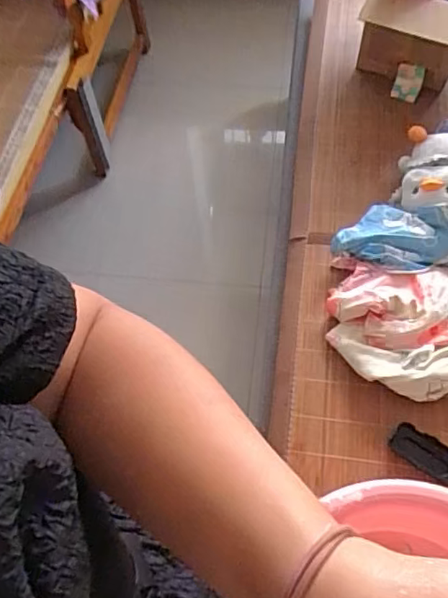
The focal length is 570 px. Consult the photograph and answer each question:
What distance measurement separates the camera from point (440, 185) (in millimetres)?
1055

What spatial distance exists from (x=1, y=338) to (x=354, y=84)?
125.2 cm

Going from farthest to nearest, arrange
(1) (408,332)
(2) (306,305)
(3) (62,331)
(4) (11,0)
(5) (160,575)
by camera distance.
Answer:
(4) (11,0)
(2) (306,305)
(1) (408,332)
(5) (160,575)
(3) (62,331)

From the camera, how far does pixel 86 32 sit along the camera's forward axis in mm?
1624

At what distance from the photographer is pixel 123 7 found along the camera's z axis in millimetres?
1900

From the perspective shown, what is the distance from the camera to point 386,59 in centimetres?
125.4

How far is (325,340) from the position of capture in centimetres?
100.5

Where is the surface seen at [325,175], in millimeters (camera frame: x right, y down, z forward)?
(216, -261, 1186)

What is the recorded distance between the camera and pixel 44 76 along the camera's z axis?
144.1 centimetres

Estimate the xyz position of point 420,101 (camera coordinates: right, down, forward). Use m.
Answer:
(0.463, -0.464, 1.311)

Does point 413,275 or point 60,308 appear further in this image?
point 413,275

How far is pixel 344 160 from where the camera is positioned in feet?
4.090

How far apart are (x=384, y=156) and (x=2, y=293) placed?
1.136 m

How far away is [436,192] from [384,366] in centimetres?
36.3

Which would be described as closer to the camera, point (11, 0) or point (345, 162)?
point (345, 162)

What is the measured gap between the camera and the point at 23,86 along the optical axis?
4.813ft

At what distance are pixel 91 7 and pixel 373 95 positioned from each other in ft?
2.672

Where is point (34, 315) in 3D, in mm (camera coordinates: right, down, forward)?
(-94, 8, 282)

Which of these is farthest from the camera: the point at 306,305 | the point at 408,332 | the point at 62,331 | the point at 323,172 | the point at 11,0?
the point at 11,0

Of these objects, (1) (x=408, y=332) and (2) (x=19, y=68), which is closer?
(1) (x=408, y=332)

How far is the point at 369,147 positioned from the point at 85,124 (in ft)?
2.723

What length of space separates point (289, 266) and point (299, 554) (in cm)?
92.8

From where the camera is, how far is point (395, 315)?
0.946m
